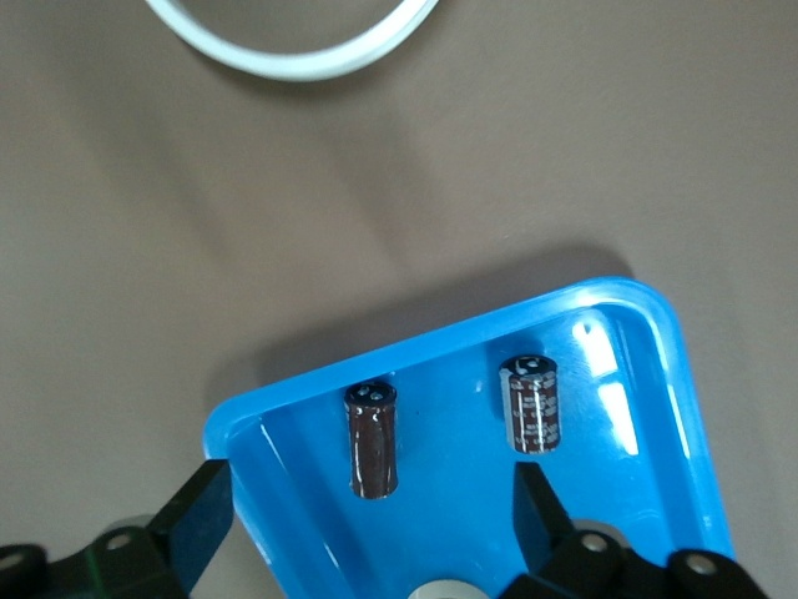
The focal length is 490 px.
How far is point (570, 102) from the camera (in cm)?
23.0
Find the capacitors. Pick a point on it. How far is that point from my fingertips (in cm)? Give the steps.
Where the fingertips would meet: at (372, 487), depth ≈ 16.4 cm
Capacitors: at (372, 439), depth ≈ 26.2 cm
Ahead = object depth - fingertip depth = 26.2 - 16.4 = 9.8 cm
Right of the fingertips ≈ -0.6 cm
Down from the fingertips ≈ 1.1 cm
Distance = √(ahead² + right² + down²) = √(9.8² + (-0.6)² + 1.1²) = 9.9 cm
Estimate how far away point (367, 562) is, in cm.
32.6
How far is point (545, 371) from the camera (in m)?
0.247
